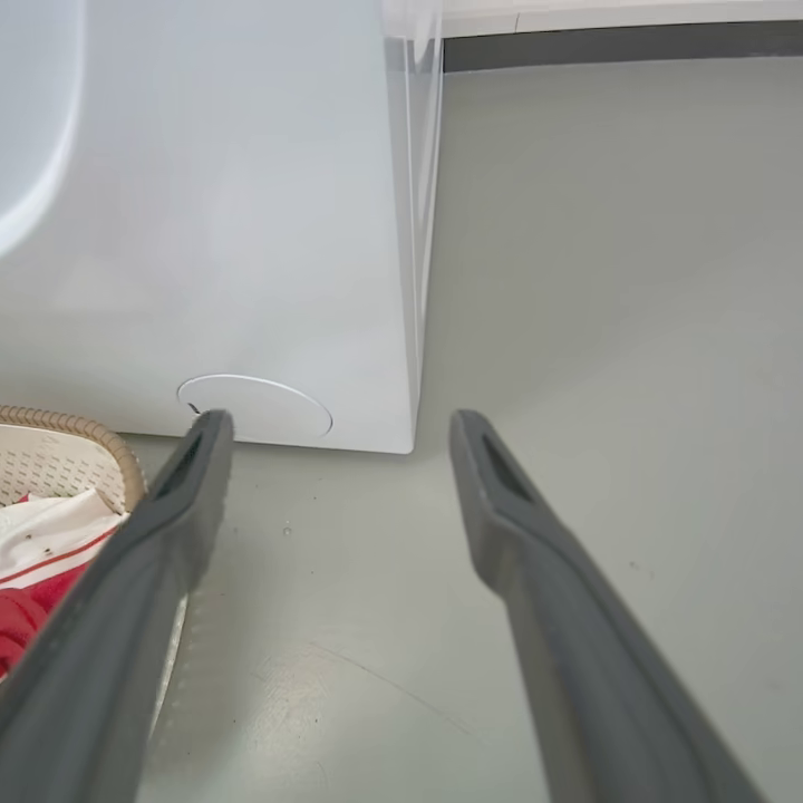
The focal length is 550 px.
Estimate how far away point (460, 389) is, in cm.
49.7
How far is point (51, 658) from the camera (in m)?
0.061
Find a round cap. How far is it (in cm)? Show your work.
Location: (255, 404)
Endpoints: (177, 399), (332, 421)
Size in the image = √((332 - 177)² + (421 - 399)²) = 157 px
True size ≈ 11.4 cm
Distance from the camera = focal length · true size / size in the image = 550 · 11.4 / 157 = 39.9 cm
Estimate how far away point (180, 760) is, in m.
0.384
